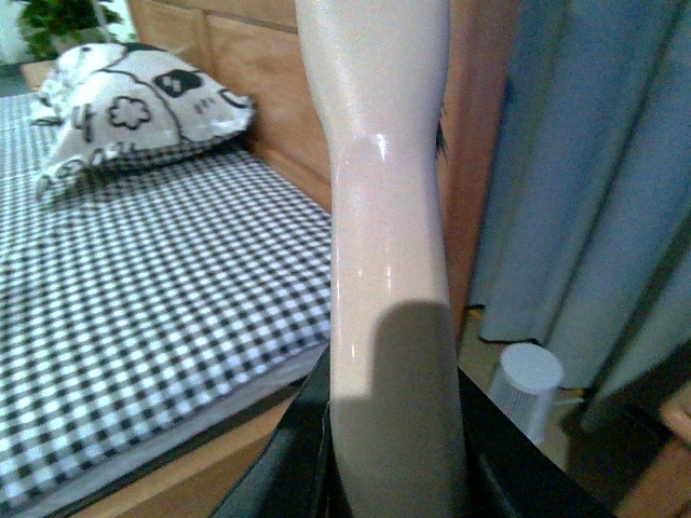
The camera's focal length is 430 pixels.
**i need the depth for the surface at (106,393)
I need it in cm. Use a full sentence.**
The distance from the camera to the surface at (106,393) is 43.1cm.

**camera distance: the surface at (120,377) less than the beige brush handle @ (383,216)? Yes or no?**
No.

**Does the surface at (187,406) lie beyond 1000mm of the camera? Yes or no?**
No.

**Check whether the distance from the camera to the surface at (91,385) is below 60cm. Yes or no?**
Yes.

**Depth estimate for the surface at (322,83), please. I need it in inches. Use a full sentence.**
In this image, the depth of the surface at (322,83) is roughly 3.9in.

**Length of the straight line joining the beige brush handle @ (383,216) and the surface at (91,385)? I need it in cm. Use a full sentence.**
The direct distance between the beige brush handle @ (383,216) and the surface at (91,385) works out to 46.4cm.

